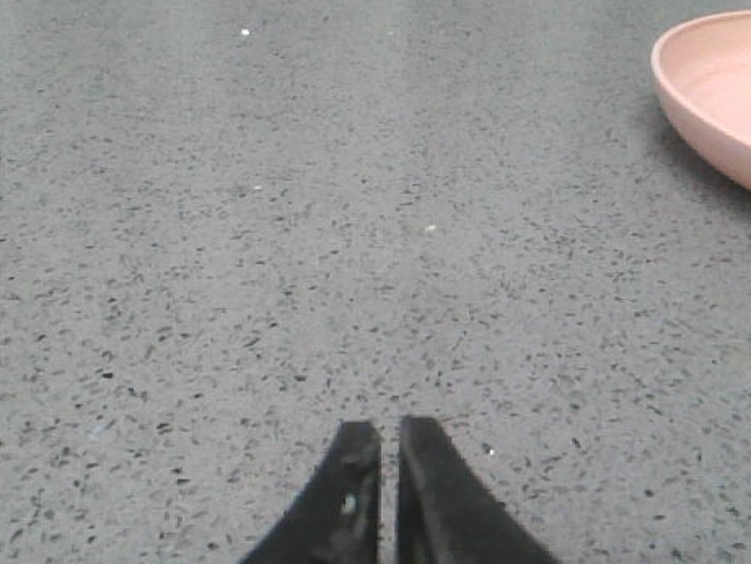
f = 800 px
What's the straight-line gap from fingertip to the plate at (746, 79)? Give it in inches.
12.3 inches
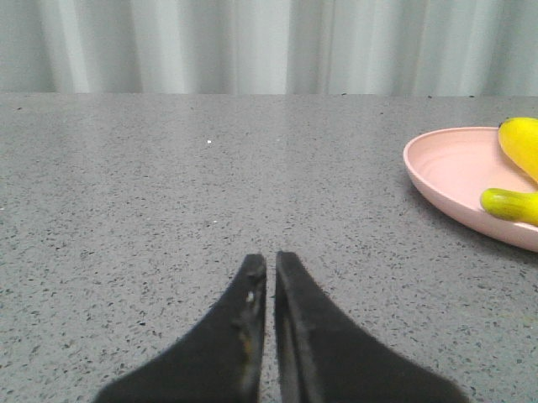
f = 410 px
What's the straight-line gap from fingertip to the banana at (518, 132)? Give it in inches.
13.0 inches
